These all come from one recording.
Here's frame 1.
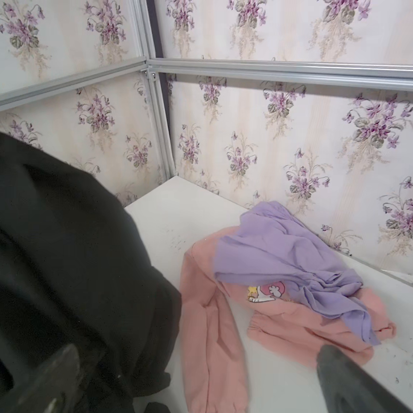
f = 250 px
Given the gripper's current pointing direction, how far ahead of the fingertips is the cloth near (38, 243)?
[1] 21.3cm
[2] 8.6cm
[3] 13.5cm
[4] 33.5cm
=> 2
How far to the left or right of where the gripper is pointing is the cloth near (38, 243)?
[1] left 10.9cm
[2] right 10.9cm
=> 1
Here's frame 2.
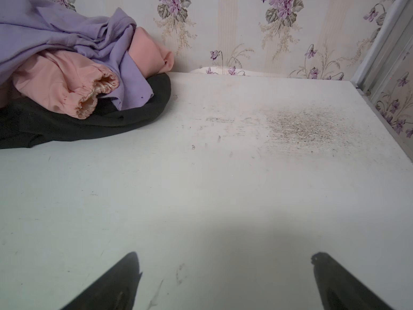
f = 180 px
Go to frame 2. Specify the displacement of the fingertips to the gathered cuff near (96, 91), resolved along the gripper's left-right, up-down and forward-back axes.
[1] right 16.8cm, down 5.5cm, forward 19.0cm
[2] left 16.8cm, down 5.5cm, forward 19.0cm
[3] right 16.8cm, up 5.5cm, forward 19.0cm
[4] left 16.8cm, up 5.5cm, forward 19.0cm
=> 4
